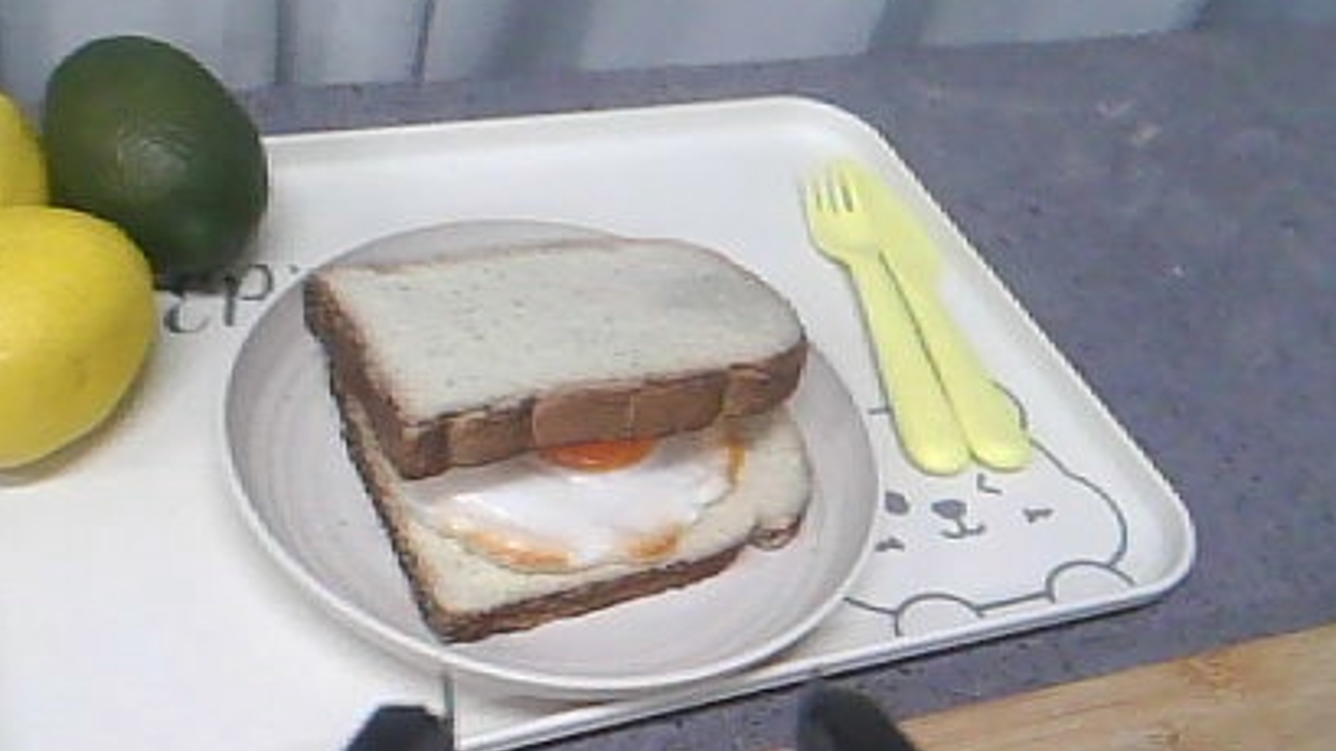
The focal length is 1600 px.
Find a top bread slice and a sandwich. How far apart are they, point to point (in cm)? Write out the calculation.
Top bread slice: at (488, 354), depth ≈ 45.7 cm
Sandwich: at (573, 442), depth ≈ 46.6 cm
Difference in the image plane ≈ 3.5 cm
Depth difference = 46.6 - 45.7 = 0.9 cm
Distance = sqrt(difference in the image plane^2 + depth difference^2) = sqrt(3.5^2 + 0.9^2) = 3.6 cm
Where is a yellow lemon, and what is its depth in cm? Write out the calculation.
Pixel: (8, 344)
Edge pixels: (13, 207), (13, 465)
Span in the image = 465 - 207 = 258 px
Actual span ≈ 7.2 cm
Distance from the camera = focal length * actual span / span in the image = 1600 * 7.2 / 258 = 44.7 cm
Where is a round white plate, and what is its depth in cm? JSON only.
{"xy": [697, 631], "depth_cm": 46.0}
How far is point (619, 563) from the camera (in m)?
0.449
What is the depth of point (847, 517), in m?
0.482
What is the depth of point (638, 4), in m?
0.713
